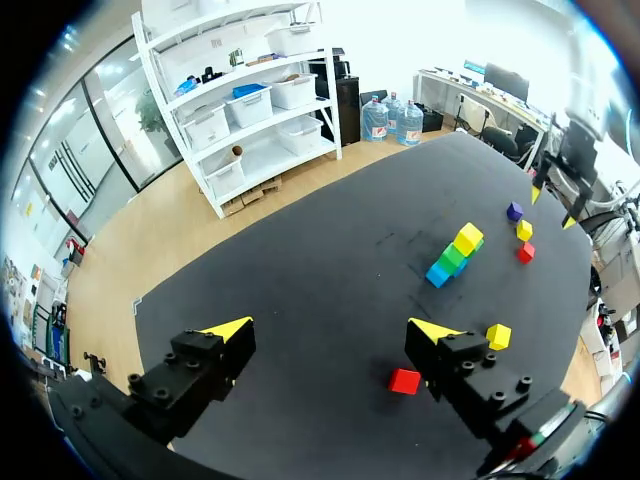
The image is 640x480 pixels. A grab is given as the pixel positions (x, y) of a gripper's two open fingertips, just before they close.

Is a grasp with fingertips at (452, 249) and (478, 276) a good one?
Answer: No

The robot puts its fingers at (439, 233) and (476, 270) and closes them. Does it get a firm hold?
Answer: Yes

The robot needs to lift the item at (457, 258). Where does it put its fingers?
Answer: [[448, 236], [473, 261]]

